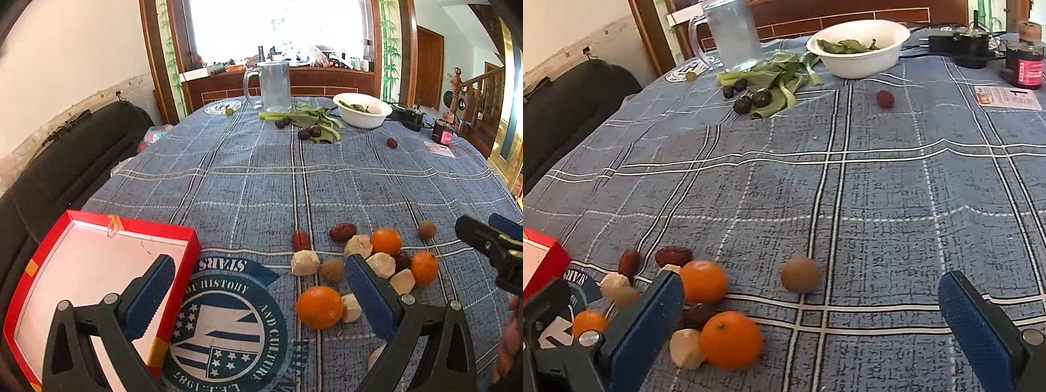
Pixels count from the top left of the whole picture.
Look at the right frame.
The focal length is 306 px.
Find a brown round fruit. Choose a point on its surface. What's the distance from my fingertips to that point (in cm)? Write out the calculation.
Where the fingertips would meet: pixel (814, 268), depth ≈ 12.9 cm
Brown round fruit: pixel (799, 272), depth ≈ 17.0 cm
Ahead = object depth − fingertip depth = 17.0 − 12.9 = 4.1 cm
Right of the fingertips ≈ -0.8 cm
Down from the fingertips ≈ 1.5 cm
Distance = √(ahead² + right² + down²) = √(4.1² + (-0.8)² + 1.5²) = 4.4 cm
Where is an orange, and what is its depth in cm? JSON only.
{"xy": [731, 339], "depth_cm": 13.5}
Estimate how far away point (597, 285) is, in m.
0.21
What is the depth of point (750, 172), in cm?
28.6
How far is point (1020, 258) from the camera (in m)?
0.16
